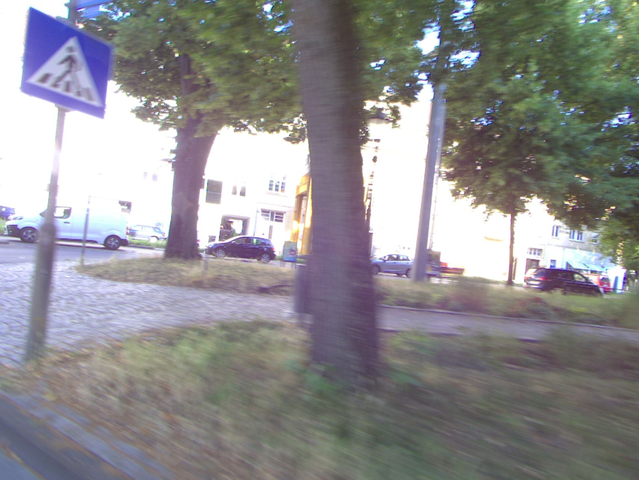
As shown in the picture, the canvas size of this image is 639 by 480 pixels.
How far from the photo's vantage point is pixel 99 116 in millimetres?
3970

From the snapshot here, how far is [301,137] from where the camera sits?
314cm

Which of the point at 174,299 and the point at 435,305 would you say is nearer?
the point at 174,299

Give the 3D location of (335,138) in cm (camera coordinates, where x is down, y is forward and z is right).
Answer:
(-74, 300, 12)

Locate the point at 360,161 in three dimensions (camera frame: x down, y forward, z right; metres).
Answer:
(-0.58, 3.05, 0.31)

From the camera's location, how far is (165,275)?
8741 mm

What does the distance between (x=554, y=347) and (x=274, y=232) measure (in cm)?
3552

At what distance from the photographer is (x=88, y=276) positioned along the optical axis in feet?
27.6

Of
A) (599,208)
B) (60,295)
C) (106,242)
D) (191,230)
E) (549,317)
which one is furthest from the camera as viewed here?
(106,242)

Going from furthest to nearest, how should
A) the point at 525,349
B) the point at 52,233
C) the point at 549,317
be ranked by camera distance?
the point at 52,233
the point at 549,317
the point at 525,349

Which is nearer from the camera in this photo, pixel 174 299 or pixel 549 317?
pixel 174 299

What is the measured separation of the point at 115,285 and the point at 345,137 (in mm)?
6452

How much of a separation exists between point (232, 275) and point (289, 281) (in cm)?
132

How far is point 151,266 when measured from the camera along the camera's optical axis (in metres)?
9.57

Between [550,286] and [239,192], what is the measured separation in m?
27.5

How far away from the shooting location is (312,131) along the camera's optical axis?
308cm

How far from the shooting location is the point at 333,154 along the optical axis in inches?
118

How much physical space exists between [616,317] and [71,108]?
33.7 feet

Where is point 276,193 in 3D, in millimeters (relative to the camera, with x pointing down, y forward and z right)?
(-4425, 39108, -4156)

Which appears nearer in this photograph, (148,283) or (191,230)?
(148,283)

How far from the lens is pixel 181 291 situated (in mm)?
7615

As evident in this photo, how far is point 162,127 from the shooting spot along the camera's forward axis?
29.9 ft

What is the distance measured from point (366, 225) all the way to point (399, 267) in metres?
23.4
